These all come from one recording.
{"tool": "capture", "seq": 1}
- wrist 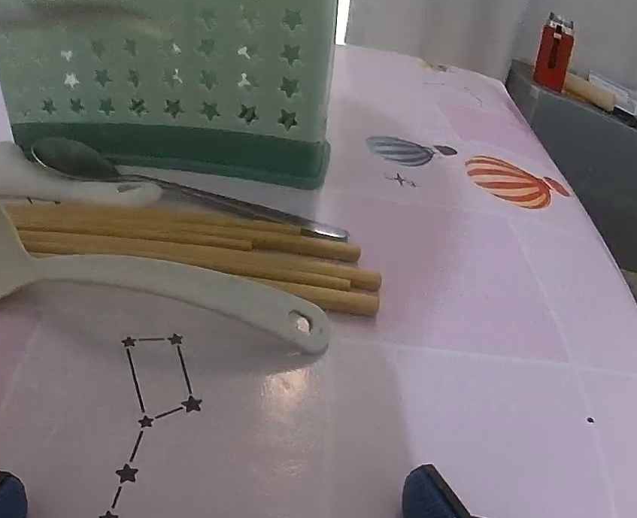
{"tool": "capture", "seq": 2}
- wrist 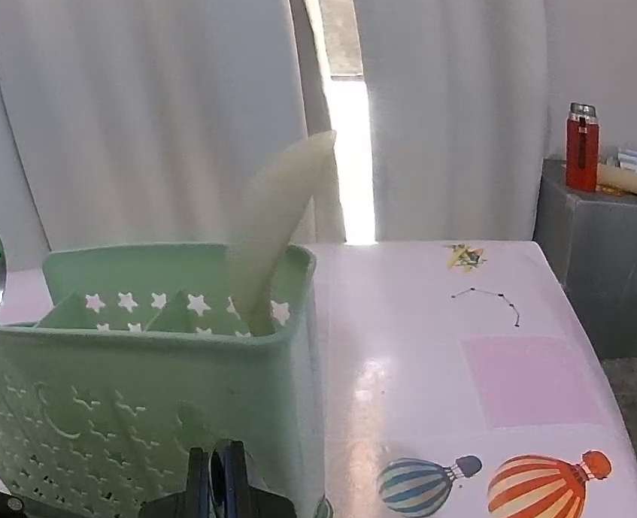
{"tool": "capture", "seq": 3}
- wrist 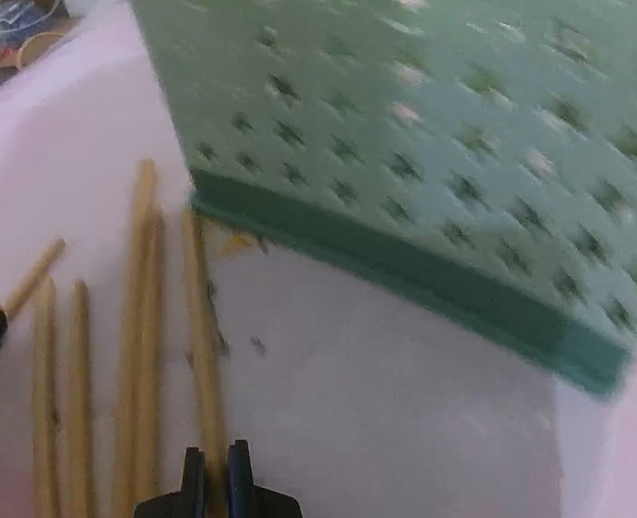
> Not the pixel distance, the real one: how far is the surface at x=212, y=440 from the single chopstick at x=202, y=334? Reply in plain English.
As the crow flies, the surface at x=212, y=440 to the single chopstick at x=202, y=334 is 37 millimetres.
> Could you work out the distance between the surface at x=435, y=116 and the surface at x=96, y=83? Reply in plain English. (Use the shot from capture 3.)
The vector from the surface at x=435, y=116 to the surface at x=96, y=83 has a length of 269 millimetres.
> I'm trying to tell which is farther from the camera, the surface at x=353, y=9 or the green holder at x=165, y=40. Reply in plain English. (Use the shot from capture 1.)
As for the surface at x=353, y=9 and the green holder at x=165, y=40, the farther away is the surface at x=353, y=9.
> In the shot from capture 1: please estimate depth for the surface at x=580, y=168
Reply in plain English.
The photo places the surface at x=580, y=168 at a depth of 994 millimetres.
